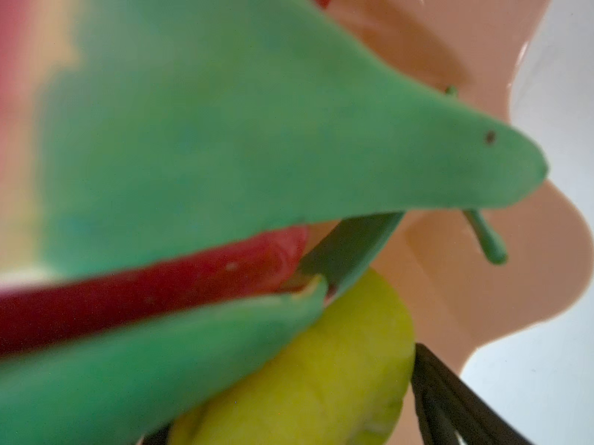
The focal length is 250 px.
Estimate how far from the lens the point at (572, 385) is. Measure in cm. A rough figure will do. 20 centimeters.
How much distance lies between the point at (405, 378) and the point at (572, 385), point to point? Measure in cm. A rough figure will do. 23 centimeters.
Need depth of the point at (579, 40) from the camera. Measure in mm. 136 millimeters.
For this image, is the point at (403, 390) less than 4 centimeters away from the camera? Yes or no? No.
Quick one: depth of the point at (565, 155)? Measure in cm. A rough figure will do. 15 centimeters.
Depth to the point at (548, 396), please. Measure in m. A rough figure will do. 0.19 meters.
